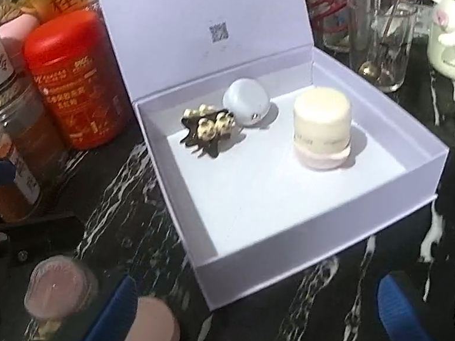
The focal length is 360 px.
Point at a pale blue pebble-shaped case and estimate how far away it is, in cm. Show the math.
Location: (247, 103)
Edge pixels: (232, 83), (262, 120)
Size in the image = √((262 - 232)² + (120 - 83)²) = 48 px
Real size ≈ 5.2 cm
Depth = focal length × real size / size in the image = 360 × 5.2 / 48 = 39.0 cm
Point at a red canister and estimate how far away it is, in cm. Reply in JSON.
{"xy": [79, 82], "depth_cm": 35.2}
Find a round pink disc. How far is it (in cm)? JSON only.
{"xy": [152, 332], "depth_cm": 22.8}
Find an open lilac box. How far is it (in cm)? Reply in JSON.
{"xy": [431, 170], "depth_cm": 27.5}
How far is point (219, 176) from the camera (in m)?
0.36
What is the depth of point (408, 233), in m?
0.29
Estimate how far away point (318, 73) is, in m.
0.42
